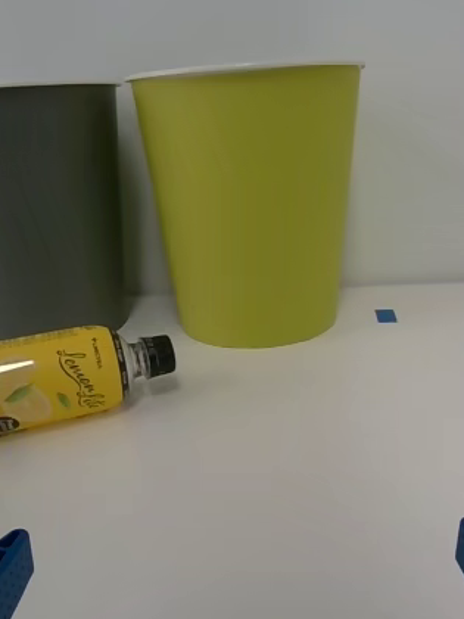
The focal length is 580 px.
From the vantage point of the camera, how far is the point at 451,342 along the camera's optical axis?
0.511 metres

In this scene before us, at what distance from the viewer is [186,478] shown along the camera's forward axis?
343mm

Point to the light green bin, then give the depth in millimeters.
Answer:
(252, 195), 469 millimeters

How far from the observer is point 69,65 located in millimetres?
624

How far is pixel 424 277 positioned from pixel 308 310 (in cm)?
22.8

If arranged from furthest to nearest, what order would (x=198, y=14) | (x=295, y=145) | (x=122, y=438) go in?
(x=198, y=14) → (x=295, y=145) → (x=122, y=438)

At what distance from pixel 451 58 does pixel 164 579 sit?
0.566 metres

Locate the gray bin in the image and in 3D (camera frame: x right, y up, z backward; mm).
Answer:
(21, 204), at (-175, 86, -495)

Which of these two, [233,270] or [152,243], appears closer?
[233,270]

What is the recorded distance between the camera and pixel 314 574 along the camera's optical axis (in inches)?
10.29

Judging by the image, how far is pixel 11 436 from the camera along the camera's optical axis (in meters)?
0.404

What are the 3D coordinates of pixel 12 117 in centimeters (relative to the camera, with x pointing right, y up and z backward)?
(-16.8, 14.6, -46.3)

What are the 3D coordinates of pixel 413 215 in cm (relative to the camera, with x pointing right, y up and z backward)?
(20.4, 10.4, -66.1)

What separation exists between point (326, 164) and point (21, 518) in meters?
0.345

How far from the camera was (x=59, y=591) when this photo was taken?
0.261m

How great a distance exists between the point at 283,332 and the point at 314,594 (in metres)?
0.295

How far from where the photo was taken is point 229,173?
463 mm

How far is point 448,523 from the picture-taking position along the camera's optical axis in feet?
0.942

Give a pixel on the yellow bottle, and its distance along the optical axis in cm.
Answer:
(21,389), 38.3 cm

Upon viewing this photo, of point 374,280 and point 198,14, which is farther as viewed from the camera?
point 374,280
